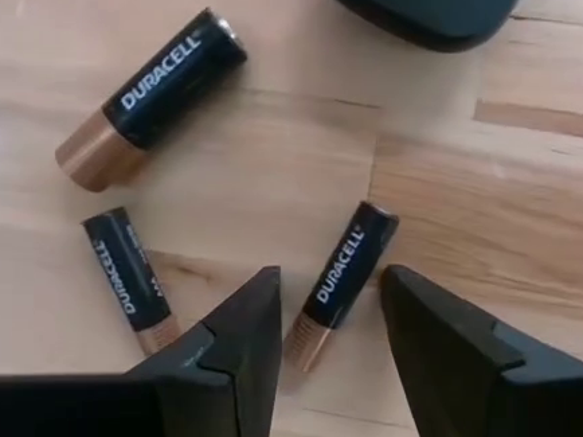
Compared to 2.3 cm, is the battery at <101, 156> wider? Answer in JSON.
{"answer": false}

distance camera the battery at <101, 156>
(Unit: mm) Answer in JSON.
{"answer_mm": 95}

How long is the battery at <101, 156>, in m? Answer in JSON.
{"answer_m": 0.048}

